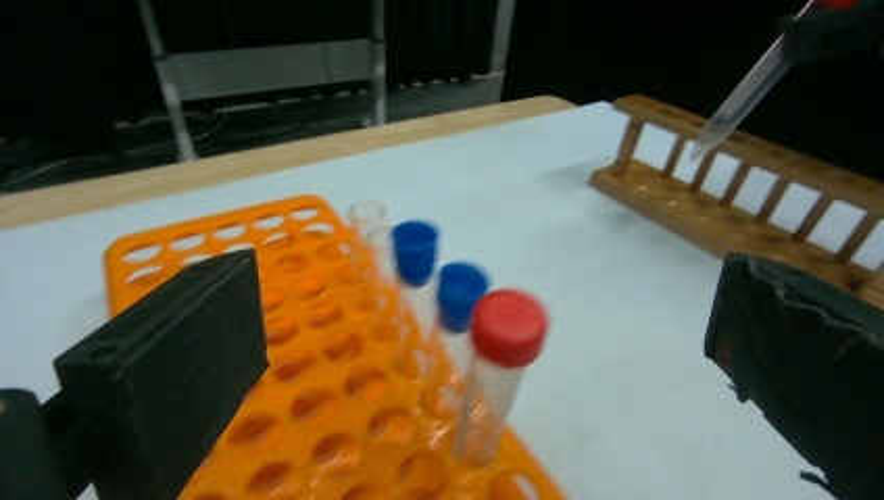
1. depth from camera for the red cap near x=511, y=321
121 mm.
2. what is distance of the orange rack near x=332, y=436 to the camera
169 mm.
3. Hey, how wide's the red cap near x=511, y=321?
19 mm.
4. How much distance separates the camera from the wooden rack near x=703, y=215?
384 mm.
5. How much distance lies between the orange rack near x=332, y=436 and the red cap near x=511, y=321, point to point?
92 mm.
